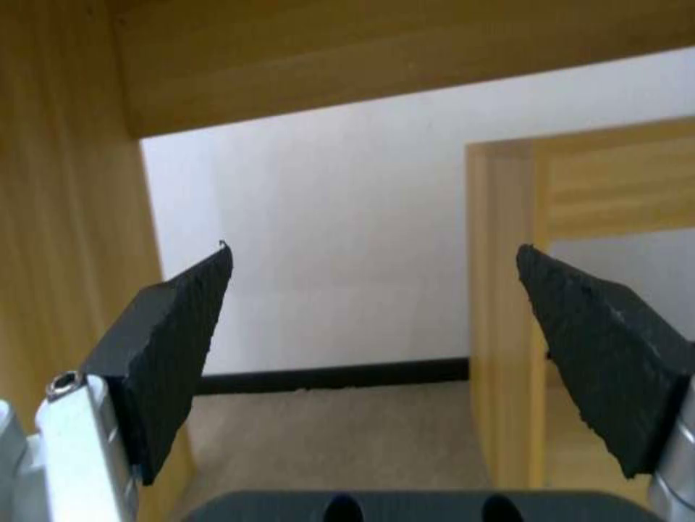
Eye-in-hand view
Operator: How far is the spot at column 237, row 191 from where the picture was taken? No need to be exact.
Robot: Approximately 36 in.
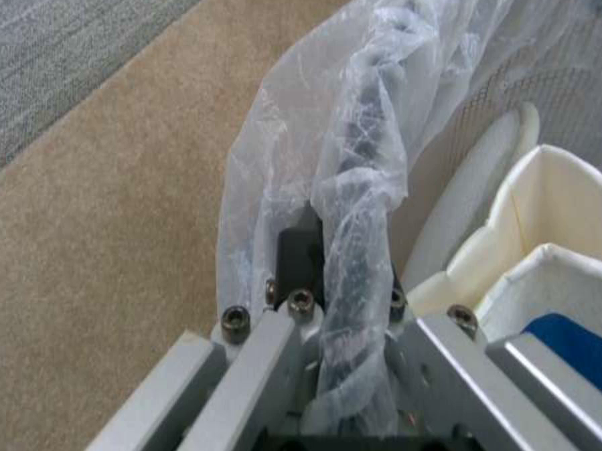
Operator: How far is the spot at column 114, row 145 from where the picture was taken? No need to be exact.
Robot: Approximately 17 in.
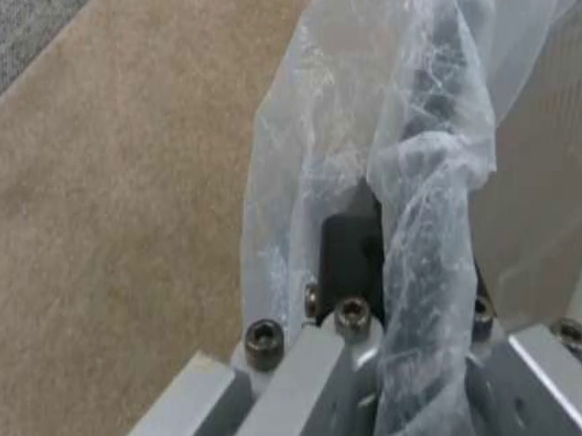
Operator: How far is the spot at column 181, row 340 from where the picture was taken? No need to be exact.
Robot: Approximately 15 in.
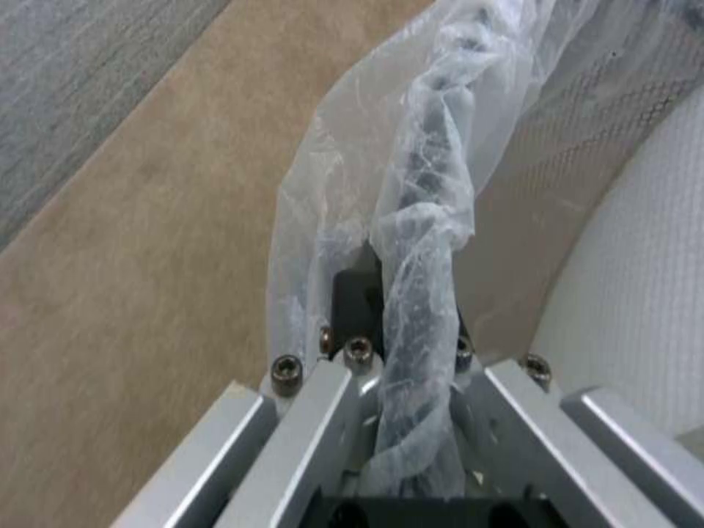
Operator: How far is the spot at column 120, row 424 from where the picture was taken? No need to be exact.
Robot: Approximately 14 in.
